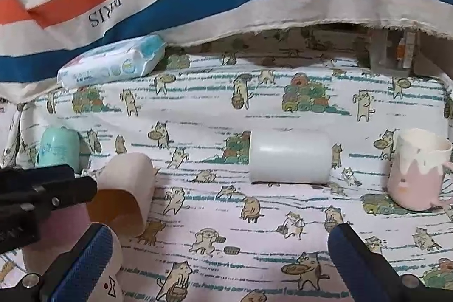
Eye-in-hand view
Checking: how far is the wipes pack seen at x=132, y=57 from my camera right now?
A) 61.4 cm B) 40.1 cm
B
How far does the white cup seen at x=281, y=157 extend at its longest?
A) 10.9 cm B) 19.8 cm
A
I need the width of the white cup seen at x=281, y=157.
A) 13.8 cm B) 7.0 cm
B
What's the z-distance of the teal cup seen at x=59, y=144 from the camera?
A) 30.1 cm B) 42.5 cm C) 60.0 cm D) 21.3 cm
B
